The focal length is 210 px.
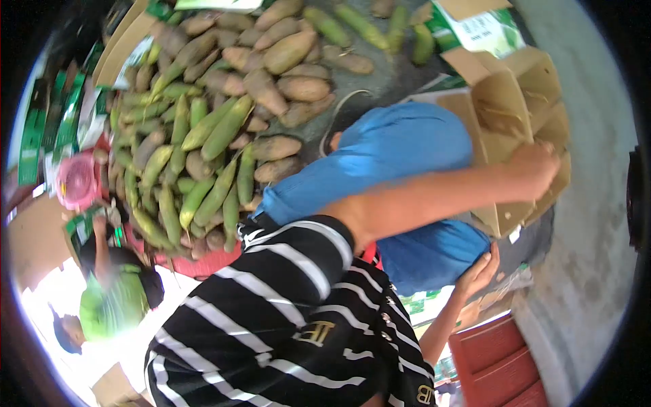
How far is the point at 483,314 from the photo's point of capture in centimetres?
109.8

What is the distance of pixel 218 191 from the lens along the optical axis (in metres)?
0.579

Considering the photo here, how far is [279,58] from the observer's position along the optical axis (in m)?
0.441

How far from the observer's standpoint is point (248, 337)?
4.35 inches

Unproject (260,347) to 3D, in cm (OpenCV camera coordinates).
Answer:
(-4.3, 10.1, 11.1)

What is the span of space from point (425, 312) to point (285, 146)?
1.125 m

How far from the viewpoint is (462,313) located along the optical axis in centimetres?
109.5

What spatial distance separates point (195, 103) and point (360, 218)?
0.570 metres

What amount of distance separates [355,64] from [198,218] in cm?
65.4

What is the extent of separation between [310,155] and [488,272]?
0.598 m

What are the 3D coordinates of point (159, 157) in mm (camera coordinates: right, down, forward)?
(-488, -123, 468)

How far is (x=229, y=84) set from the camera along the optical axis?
19.61 inches

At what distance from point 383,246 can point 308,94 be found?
1.345 feet

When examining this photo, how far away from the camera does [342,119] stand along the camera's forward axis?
601 mm

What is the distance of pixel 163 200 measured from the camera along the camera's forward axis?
20.49 inches

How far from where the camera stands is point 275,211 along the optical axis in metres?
0.358

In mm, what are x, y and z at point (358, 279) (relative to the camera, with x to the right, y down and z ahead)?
(44, 104, 256)
